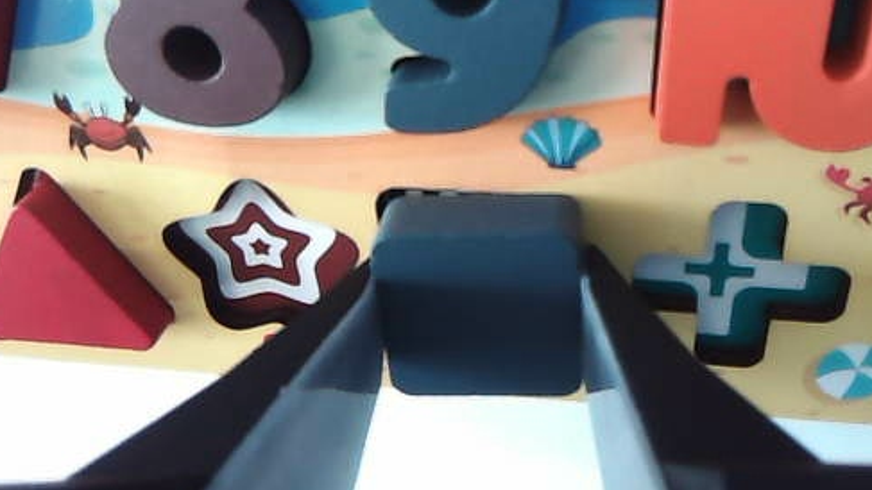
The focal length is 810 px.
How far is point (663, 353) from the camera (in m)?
0.088
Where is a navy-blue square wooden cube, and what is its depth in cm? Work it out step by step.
Pixel: (477, 274)
Endpoints: (476, 195), (476, 392)
Span in the image = 392 - 195 = 197 px
Real span ≈ 3.1 cm
Depth = focal length * real span / span in the image = 810 * 3.1 / 197 = 12.7 cm
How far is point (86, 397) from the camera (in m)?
0.180
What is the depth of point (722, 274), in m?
0.146
